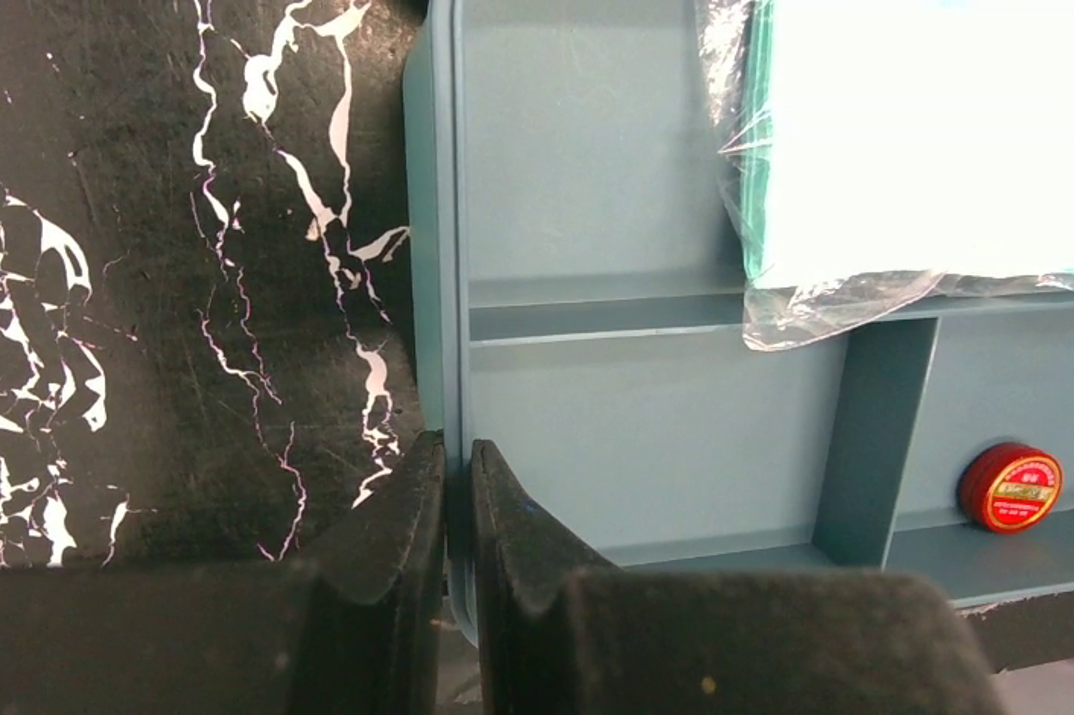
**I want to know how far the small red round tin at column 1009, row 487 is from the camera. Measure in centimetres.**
18.3 centimetres

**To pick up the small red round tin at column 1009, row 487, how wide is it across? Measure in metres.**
0.025 metres

